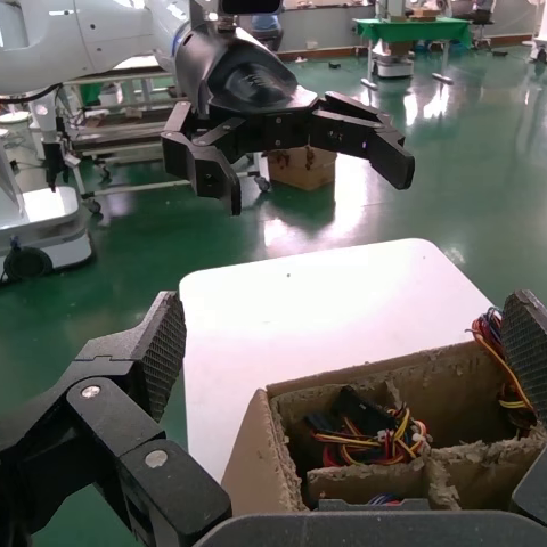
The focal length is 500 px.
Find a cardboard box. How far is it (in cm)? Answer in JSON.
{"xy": [299, 165], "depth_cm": 313.1}
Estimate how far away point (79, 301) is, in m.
2.299
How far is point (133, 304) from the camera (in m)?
2.262
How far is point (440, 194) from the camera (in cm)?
309.4
